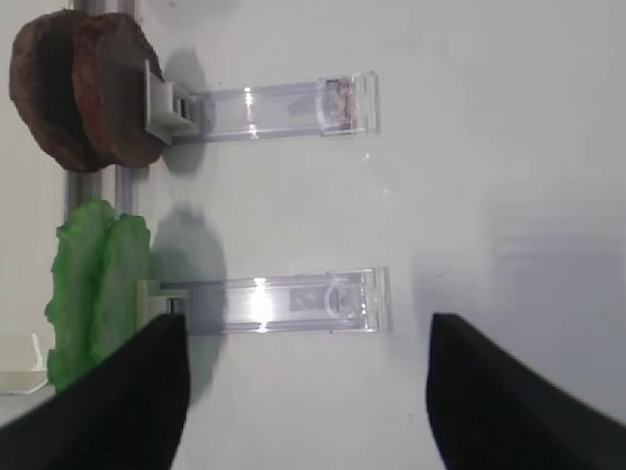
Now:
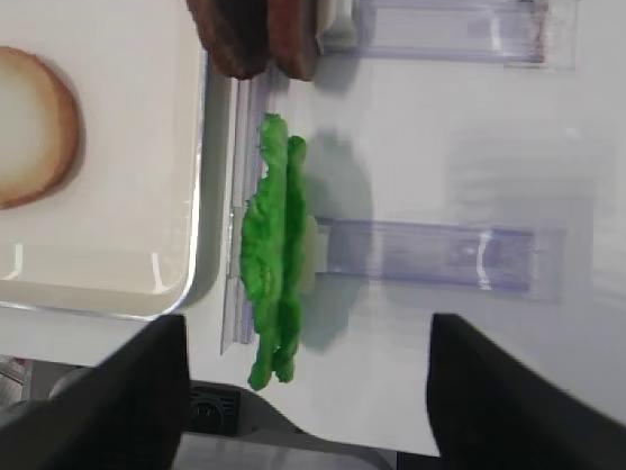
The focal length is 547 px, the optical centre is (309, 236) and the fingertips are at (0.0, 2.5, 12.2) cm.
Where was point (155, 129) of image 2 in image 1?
[36, 223]
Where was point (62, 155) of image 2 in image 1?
out of view
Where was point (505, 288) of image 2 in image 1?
[343, 325]
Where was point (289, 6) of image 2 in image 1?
[94, 111]
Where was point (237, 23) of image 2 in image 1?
[68, 128]
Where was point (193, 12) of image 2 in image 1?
[27, 125]
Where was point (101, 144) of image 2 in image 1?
out of view
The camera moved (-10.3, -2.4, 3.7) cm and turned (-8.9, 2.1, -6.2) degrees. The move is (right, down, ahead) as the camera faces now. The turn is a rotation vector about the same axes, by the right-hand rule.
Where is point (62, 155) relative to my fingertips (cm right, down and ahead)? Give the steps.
Same point in image 1: out of view, so can't triangulate
Depth ≈ 31.7 cm
Right of the camera = (x − centre x) × depth / focal length = (62 − 309) × 31.7 / 547 = -14.3 cm
Down from the camera = (y − centre y) × depth / focal length = (155 − 236) × 31.7 / 547 = -4.7 cm
From the fingertips = (right, down, depth) − fingertips = (-14.3, -4.7, 31.7) − (0.0, 2.5, 12.2) = (-14.3, -7.2, 19.5) cm
Between the fingers? no
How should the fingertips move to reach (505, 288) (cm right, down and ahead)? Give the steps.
Same point in image 1: (343, 325)
Lens distortion: small
Corrected for the turn = (343, 325) rotated by (8.9, -2.1, 6.2) degrees = (317, 241)
Disparity in x = 317 − 505 = -188 px
Pixels from centre = 317 − 309 = 8 px
Depth = (focal length × move right − pixels from centre × move ahead) / disparity = (547 × (-10.3) − 8 × 3.7) / (-188) = (-5634.1 − 29.6) / (-188) = -5663.7 / (-188) = 30.1 cm
Right of the camera = (x − centre x) × depth / focal length = (505 − 309) × 30.1 / 547 = 10.8 cm
Down from the camera = (y − centre y) × depth / focal length = (288 − 236) × 30.1 / 547 = 2.9 cm
From the fingertips = (right, down, depth) − fingertips = (10.8, 2.9, 30.1) − (0.0, 2.5, 12.2) = (10.8, 0.4, 17.9) cm
Between the fingers? no
